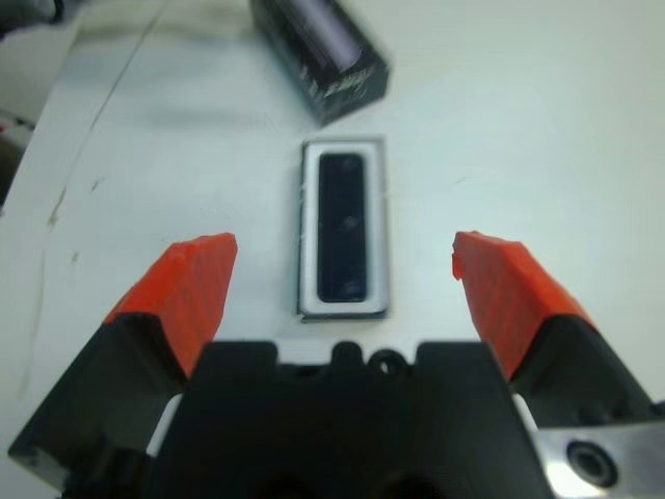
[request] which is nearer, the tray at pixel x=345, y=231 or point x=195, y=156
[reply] the tray at pixel x=345, y=231
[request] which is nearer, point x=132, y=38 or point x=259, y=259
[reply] point x=259, y=259
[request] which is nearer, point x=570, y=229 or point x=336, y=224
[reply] point x=336, y=224
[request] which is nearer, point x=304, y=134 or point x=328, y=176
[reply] point x=328, y=176
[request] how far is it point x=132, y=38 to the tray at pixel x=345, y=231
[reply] around 22.3 centimetres
